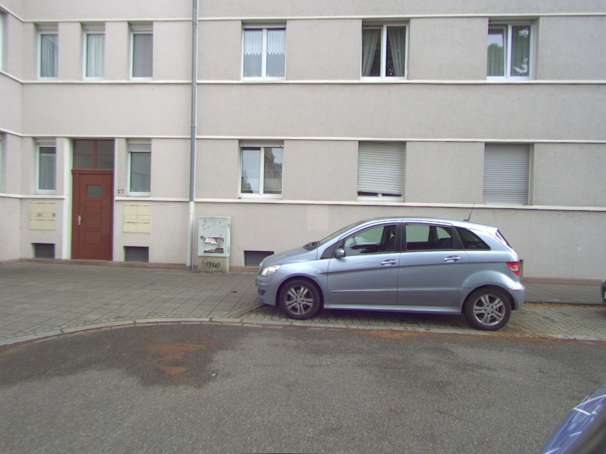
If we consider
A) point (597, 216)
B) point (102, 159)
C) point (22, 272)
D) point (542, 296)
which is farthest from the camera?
point (102, 159)

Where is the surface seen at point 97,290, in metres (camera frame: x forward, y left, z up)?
(6.86, 3.85, -1.15)

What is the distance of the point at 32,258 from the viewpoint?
9.86m

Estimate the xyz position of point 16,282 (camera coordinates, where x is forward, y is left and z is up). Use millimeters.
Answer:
(7182, 5691, -1068)

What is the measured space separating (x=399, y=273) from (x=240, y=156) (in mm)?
5851

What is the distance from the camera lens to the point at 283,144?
32.2 feet

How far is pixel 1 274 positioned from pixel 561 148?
13.3m

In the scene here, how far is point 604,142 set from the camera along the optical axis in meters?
9.46

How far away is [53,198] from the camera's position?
986 cm

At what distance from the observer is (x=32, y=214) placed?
9.90 metres

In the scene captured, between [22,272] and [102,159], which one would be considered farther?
[102,159]

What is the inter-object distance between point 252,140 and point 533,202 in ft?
23.8

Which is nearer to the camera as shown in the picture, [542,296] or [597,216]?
[542,296]

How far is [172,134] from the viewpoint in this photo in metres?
9.75

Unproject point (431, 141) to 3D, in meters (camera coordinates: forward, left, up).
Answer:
(9.59, -3.22, 2.06)

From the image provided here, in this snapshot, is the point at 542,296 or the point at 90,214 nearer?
the point at 542,296

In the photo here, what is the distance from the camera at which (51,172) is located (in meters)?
10.2

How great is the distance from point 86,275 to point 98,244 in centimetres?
203

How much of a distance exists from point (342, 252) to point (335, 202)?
4176mm

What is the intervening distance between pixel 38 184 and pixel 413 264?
10.2 metres

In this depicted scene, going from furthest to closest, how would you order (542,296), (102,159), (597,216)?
(102,159), (597,216), (542,296)

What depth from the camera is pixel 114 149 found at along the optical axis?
385 inches

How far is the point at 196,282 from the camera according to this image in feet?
26.4
